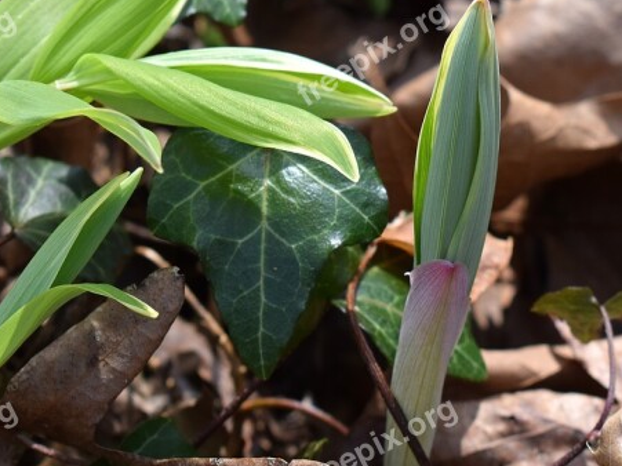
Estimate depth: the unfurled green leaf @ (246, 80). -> 33.0 cm
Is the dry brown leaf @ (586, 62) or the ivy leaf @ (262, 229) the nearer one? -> the ivy leaf
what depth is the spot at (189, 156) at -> 34.1 cm
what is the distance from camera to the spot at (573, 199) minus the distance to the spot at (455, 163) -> 13.6 cm
